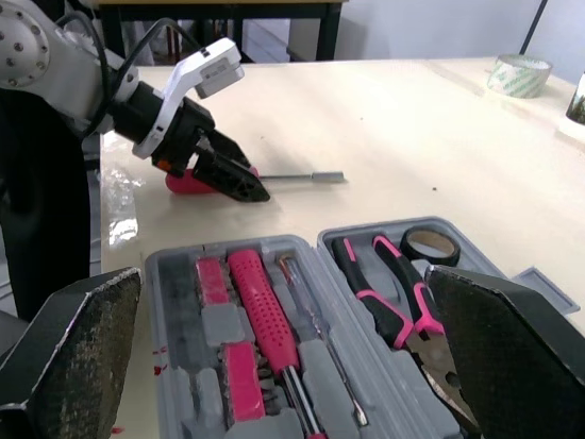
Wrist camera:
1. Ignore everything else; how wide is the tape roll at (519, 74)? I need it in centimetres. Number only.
7.3
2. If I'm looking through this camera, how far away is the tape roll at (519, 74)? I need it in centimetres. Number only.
58.4
